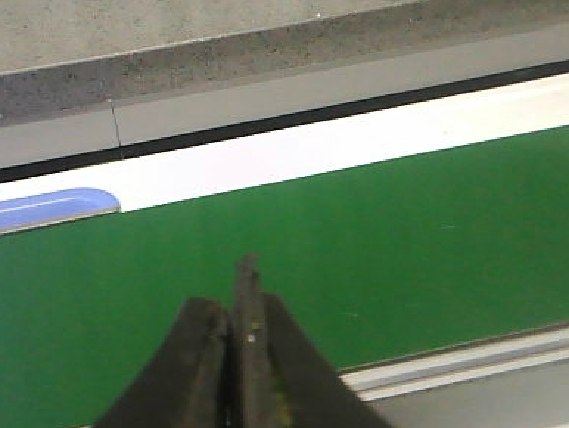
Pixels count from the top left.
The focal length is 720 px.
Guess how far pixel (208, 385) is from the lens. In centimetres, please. About 8.7 centimetres from the camera.
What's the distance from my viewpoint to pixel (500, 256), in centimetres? It's 37.4 centimetres away.
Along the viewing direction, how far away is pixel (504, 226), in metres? The depth is 0.392 metres.
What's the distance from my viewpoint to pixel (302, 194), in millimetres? Its depth is about 428 millimetres.
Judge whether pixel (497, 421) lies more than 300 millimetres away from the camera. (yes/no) yes
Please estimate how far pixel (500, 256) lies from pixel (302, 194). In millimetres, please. About 115 millimetres.
